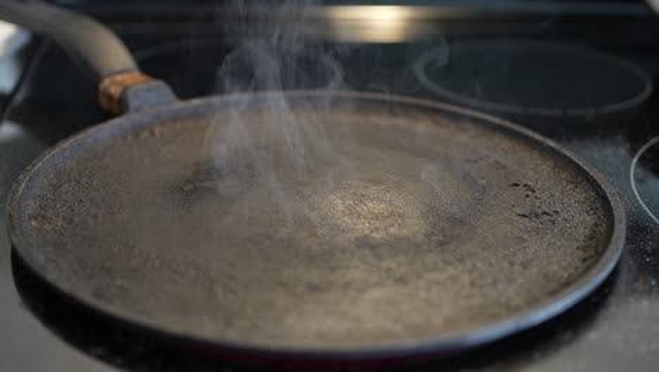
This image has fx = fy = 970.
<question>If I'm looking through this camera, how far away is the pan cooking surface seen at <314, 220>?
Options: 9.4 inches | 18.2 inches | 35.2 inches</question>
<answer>18.2 inches</answer>
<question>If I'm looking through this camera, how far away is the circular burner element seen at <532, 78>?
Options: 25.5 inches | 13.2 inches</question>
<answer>25.5 inches</answer>
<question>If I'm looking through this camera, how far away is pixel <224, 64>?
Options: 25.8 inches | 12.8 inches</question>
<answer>25.8 inches</answer>
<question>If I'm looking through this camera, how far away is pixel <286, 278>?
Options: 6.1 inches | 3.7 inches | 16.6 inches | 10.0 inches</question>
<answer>16.6 inches</answer>
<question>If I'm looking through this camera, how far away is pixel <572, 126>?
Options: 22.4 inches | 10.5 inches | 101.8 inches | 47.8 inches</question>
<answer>22.4 inches</answer>
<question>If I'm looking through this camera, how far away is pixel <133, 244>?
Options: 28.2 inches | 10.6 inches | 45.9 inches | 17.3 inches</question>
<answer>17.3 inches</answer>
